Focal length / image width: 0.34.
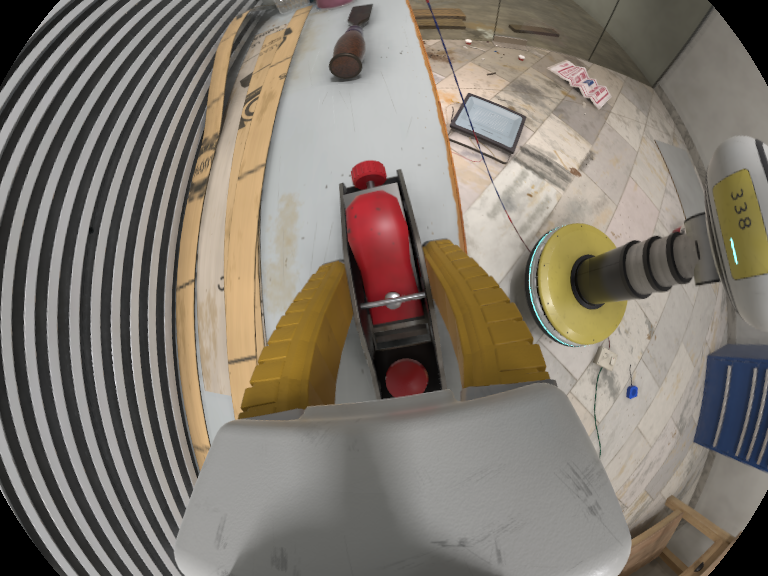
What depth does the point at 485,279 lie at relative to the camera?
104 millimetres

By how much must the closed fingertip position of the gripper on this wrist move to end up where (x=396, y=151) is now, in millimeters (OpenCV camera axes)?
(9, -121, 59)

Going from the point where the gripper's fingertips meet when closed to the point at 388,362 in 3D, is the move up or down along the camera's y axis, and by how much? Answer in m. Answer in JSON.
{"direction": "down", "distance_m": 0.061}

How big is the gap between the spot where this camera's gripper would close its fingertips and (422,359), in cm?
6.3

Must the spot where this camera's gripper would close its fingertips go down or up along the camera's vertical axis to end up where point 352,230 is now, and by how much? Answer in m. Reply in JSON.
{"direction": "up", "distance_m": 0.023}

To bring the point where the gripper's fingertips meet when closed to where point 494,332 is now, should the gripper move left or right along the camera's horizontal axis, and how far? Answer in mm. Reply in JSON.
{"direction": "right", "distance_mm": 32}

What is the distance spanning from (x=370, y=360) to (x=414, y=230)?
8.6cm

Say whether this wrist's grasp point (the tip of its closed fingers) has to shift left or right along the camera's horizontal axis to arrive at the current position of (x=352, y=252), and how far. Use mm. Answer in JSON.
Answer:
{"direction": "left", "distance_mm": 23}

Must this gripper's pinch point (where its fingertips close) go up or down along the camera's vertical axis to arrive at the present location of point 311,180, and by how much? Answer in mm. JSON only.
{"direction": "up", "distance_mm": 96}

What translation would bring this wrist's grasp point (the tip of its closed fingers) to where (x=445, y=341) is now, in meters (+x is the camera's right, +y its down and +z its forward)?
(0.047, 0.053, 0.034)

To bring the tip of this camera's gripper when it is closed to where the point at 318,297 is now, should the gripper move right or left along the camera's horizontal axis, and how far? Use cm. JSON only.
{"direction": "left", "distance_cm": 3.5}

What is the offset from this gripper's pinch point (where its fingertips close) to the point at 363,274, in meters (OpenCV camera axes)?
(-0.015, 0.002, -0.008)

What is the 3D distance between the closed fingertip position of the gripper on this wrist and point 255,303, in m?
0.138

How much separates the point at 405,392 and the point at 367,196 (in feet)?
0.381

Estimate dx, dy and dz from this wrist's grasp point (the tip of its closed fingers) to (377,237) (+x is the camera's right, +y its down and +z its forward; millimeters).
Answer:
(-6, -19, -21)

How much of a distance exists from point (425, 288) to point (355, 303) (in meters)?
0.042

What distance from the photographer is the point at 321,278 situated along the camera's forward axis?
14.4 cm

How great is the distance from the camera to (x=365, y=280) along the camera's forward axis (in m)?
0.162

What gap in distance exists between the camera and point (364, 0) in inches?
11.14

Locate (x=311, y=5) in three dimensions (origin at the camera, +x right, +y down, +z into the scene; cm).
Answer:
(-15.3, -59.6, 30.1)
